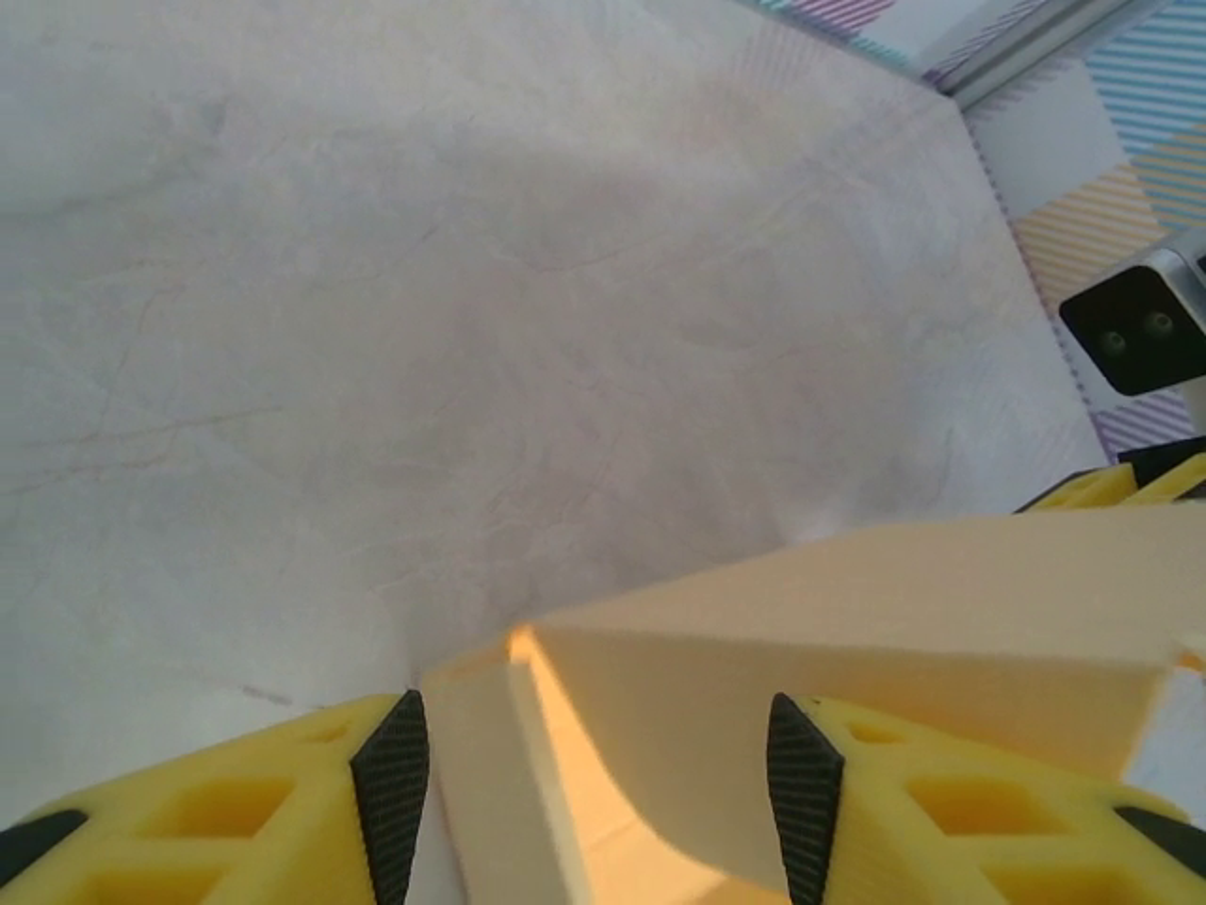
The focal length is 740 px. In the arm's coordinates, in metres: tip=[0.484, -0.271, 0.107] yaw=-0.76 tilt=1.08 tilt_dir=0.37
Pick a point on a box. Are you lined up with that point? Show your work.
Box: at (754, 679)
Spot straight below the gripper: (343, 771)
Error right in the picture: about 0.019 m
Error up in the picture: about 0.007 m
Picture right, in the arm's axes = (cos(yaw), sin(yaw)) = (cos(-0.76), sin(-0.76)) = (0.725, -0.689)
Picture up, in the arm's axes = (-sin(yaw), cos(yaw)) = (0.689, 0.725)
Move = error right * picture right + error up * picture up = 0.019 * (0.725, -0.689) + 0.007 * (0.689, 0.725) = (0.019, -0.008) m
Target = tip + move = (0.484, -0.271) + (0.019, -0.008) = (0.503, -0.279) m
Length of the move = sqrt(0.019^2 + (-0.008)^2) = 0.021 m
Lined up (within 0.02 m)? 0.021 >= 0.02, so no
